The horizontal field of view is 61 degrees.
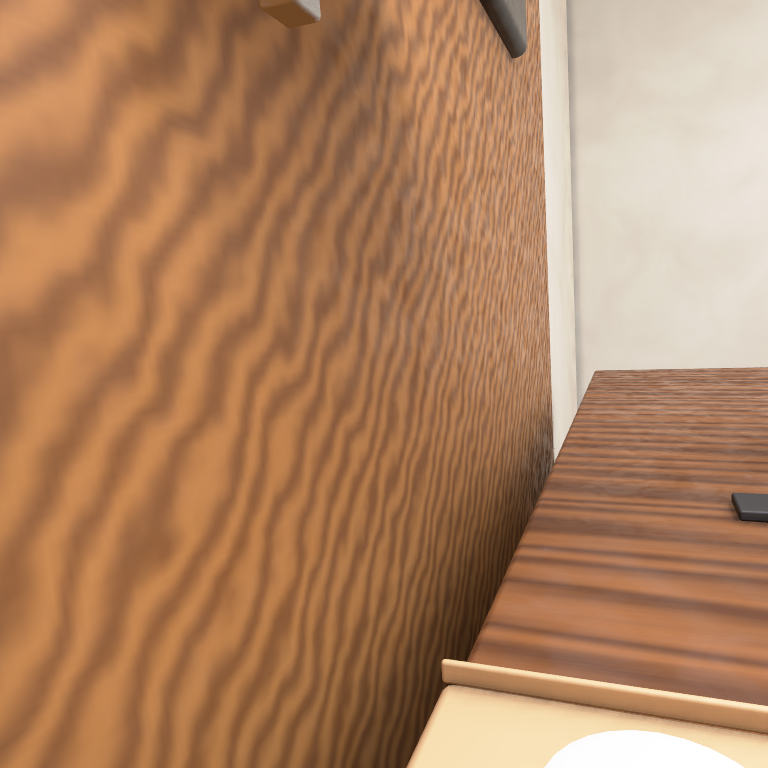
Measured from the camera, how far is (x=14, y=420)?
0.250 m

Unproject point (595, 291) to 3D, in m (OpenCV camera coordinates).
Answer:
(0.987, -0.432, 3.013)

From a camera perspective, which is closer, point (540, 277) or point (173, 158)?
point (173, 158)

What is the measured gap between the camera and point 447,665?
1.291 ft

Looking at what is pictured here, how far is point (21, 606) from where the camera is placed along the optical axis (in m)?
0.252

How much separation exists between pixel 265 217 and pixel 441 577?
52.0 cm

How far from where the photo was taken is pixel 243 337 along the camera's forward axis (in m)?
0.396

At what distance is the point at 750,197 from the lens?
2733mm

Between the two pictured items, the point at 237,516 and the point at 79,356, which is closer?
the point at 79,356

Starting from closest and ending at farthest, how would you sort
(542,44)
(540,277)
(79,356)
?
(79,356) < (540,277) < (542,44)

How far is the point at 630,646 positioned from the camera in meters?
0.449

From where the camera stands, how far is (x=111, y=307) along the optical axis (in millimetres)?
297

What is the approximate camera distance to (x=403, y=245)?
26.40 inches

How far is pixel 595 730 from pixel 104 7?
0.434 metres

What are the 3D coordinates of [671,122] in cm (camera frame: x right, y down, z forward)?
(124.5, -113.3, 279.6)

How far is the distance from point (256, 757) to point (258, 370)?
242 mm

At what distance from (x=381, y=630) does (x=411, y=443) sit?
7.46 inches

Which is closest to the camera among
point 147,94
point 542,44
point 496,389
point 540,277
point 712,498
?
point 147,94

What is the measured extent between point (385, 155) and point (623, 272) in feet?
8.507

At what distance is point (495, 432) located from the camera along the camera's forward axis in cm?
109.0

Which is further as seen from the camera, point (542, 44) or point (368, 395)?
point (542, 44)

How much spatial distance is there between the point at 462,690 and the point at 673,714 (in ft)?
0.381

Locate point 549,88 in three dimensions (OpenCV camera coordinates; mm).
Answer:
(580, -1035, 2261)
